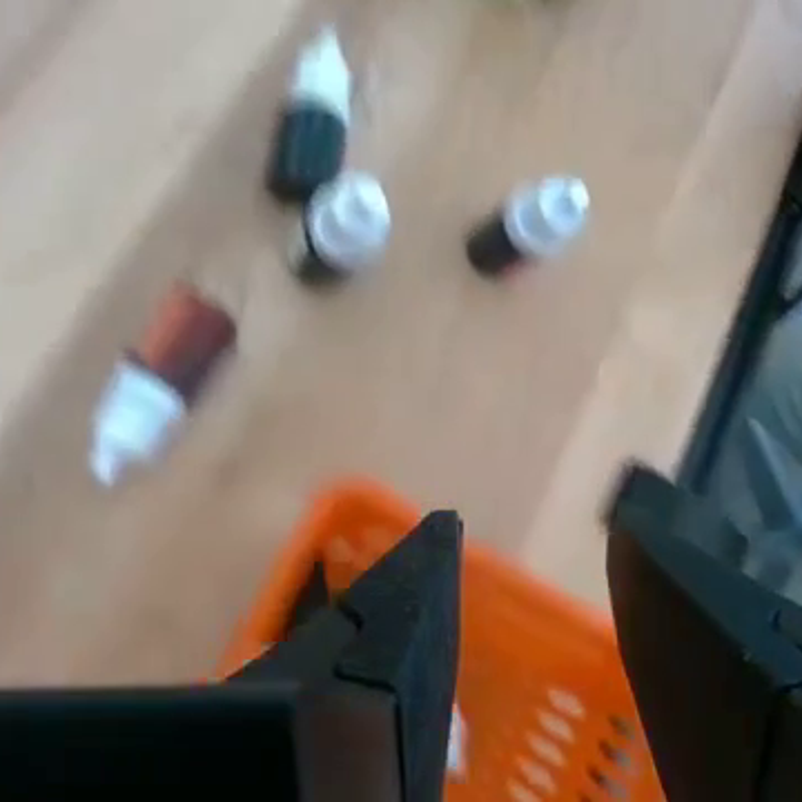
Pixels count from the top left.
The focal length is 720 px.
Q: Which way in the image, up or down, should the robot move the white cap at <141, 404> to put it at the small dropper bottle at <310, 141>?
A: up
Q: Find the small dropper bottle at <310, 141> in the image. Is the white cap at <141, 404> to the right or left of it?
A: left
